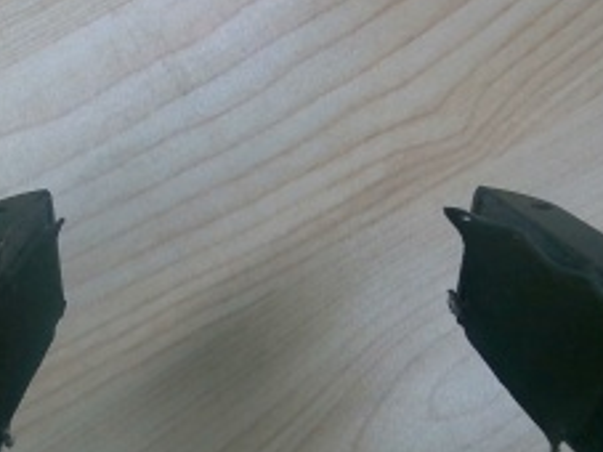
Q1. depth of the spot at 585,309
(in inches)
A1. I'd estimate 3.2 in.

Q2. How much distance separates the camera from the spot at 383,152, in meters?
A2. That's 0.153 m.

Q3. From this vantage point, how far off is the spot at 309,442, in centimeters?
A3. The depth is 13.6 cm.

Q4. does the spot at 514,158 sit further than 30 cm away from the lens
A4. No

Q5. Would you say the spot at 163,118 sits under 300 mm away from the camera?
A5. Yes

